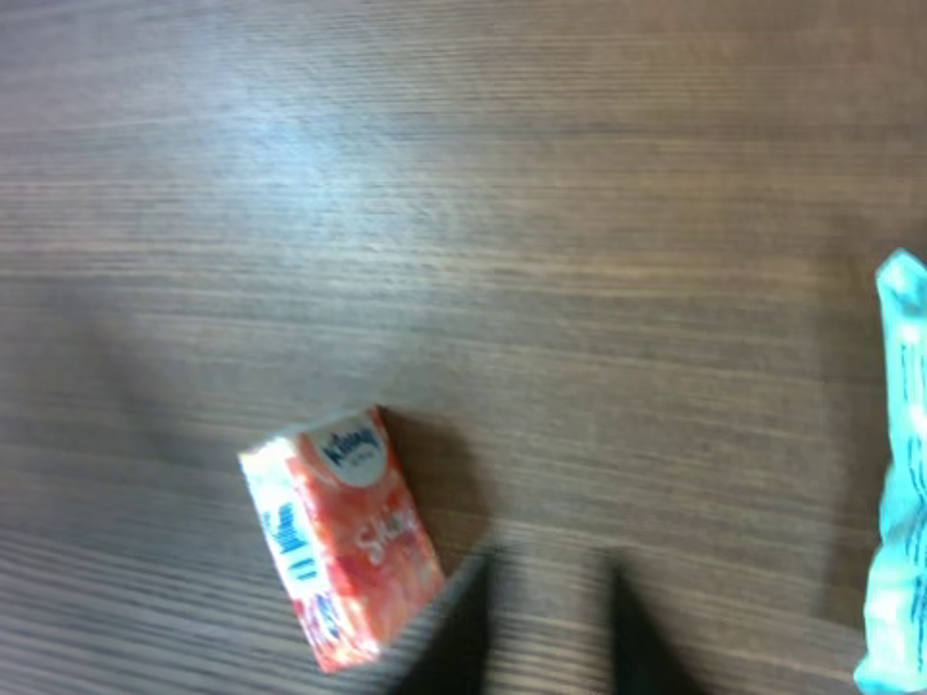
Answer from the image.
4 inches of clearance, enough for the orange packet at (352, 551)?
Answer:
yes
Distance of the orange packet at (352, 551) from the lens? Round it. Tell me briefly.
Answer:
I'd estimate 8 inches.
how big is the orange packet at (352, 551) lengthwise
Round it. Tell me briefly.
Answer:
3 inches.
